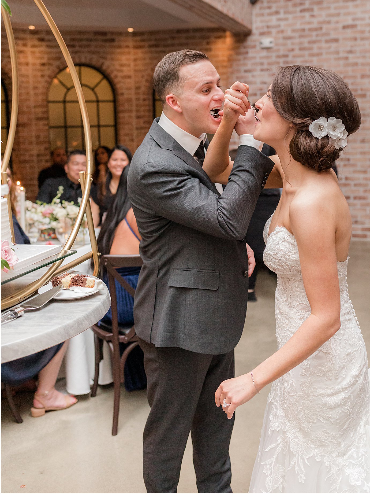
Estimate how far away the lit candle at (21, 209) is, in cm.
367.2
